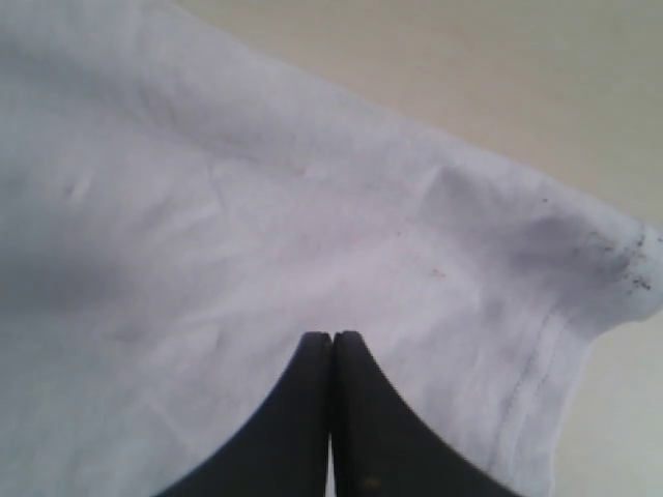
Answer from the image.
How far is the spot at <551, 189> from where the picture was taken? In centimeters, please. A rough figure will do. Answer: 18 cm
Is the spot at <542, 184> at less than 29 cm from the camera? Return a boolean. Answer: true
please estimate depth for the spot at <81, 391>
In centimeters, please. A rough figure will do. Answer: 15 cm
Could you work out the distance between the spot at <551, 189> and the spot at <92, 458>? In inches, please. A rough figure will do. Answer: 7 in
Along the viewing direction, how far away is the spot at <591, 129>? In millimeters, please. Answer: 189 mm
